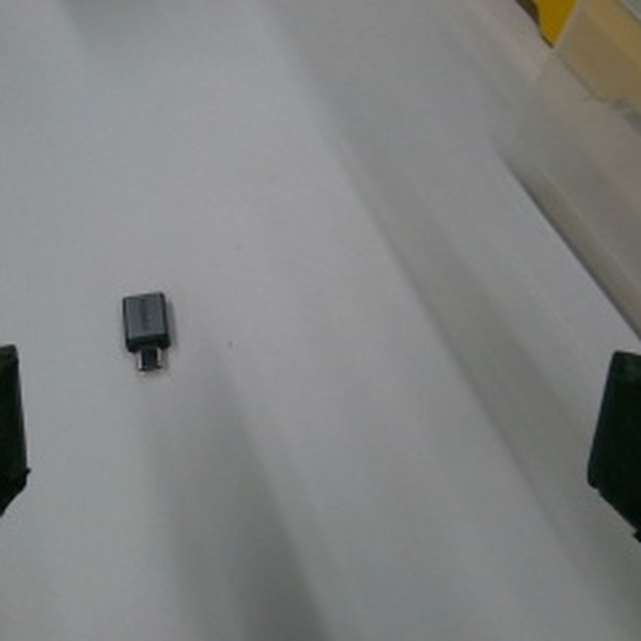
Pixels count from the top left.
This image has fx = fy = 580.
Report the longest visible dimension of the small grey adapter. No need to be exact.
Around 3 cm

